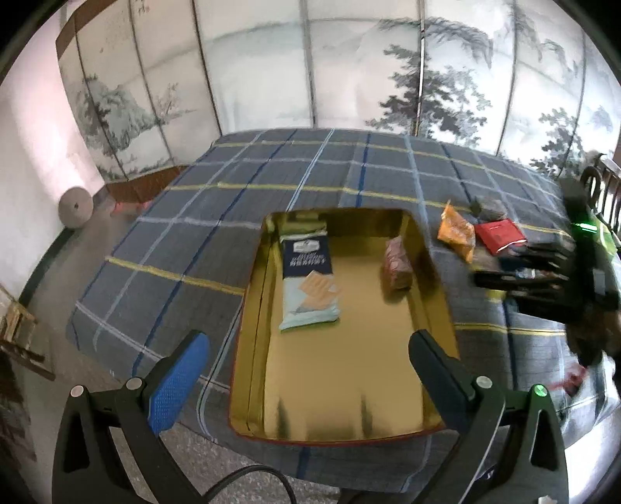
The depth of pixel (400, 341) is 8.5 in.
The nearer to the camera, of pixel (313, 119) and pixel (283, 163), is pixel (283, 163).
The vector from pixel (417, 425) to pixel (406, 397) has a length of 1.1 in.
The straight-line distance between pixel (342, 379) and pixel (400, 341) is 2.7 in.
The straight-line distance between pixel (313, 119) and pixel (278, 183) is 32.4 in.
